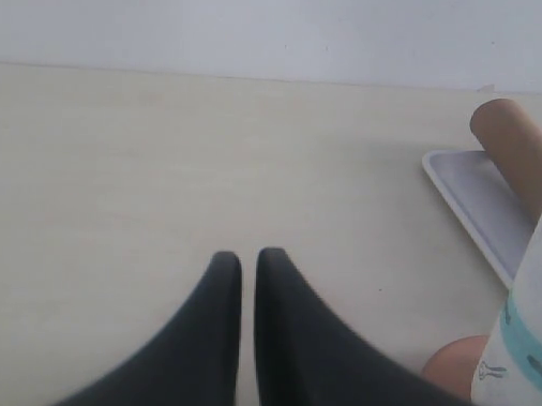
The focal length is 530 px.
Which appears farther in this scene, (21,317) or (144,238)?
(144,238)

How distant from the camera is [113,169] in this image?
1.542 ft

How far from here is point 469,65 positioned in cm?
67.9

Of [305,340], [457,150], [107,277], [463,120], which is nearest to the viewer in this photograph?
[305,340]

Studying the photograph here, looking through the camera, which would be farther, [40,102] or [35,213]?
[40,102]

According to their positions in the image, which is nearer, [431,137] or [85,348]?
[85,348]

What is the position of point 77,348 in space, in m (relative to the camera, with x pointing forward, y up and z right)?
(0.317, -0.086, -0.115)

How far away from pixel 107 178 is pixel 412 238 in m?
0.264

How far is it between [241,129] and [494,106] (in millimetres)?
249

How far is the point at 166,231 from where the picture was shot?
0.409m

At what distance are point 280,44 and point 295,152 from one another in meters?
0.179

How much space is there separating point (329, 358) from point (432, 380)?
10.65 inches

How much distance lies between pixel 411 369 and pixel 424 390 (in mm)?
286

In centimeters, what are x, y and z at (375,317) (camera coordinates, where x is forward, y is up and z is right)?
(36.4, -7.6, 7.0)

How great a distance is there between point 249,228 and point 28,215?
6.79 inches

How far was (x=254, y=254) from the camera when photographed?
40.0 centimetres

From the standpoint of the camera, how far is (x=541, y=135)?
1.543ft

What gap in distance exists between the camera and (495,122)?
0.502 m

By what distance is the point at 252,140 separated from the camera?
0.538 m

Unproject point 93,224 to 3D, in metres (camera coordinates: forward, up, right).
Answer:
(0.408, -0.017, -0.138)

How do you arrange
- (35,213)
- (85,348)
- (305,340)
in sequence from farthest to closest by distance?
(35,213)
(85,348)
(305,340)

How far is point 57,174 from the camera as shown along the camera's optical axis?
17.91 inches

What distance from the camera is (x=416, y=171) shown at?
0.523 meters
